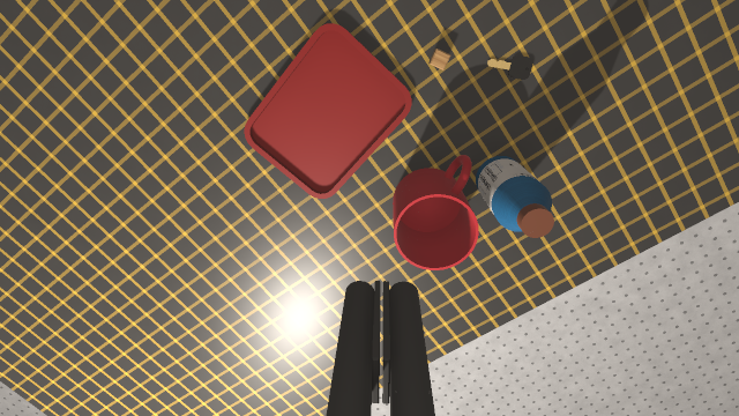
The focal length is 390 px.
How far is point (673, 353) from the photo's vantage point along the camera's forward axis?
4.441ft

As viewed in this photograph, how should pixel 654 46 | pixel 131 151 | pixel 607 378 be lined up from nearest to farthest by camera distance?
pixel 654 46 → pixel 131 151 → pixel 607 378

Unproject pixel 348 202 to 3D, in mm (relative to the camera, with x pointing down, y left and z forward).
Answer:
(-7, 28, 515)

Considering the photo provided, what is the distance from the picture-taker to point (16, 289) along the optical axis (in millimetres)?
592

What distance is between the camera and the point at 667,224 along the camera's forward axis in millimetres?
506

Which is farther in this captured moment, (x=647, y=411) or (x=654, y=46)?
(x=647, y=411)

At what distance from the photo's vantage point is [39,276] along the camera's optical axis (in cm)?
58.2

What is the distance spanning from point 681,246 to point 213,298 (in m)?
1.344

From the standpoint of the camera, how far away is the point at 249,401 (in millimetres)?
658

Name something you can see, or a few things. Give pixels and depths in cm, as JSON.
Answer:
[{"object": "tray", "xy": [327, 112], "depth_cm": 46.9}, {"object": "bottle", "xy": [515, 197], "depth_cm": 38.6}, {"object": "mug", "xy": [434, 220], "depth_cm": 51.4}, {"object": "key", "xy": [514, 66], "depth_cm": 44.0}, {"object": "cube", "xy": [439, 59], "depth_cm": 42.8}]

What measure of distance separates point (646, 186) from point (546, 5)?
255 mm

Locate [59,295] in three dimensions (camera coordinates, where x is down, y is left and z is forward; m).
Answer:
(0.132, 0.470, 0.593)

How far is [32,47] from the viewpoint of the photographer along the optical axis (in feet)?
1.506

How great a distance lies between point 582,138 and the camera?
0.470m

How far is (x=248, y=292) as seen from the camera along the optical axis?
1.888 feet

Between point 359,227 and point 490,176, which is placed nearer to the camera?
point 490,176

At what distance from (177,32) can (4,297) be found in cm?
50.2

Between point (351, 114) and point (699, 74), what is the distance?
39.3cm
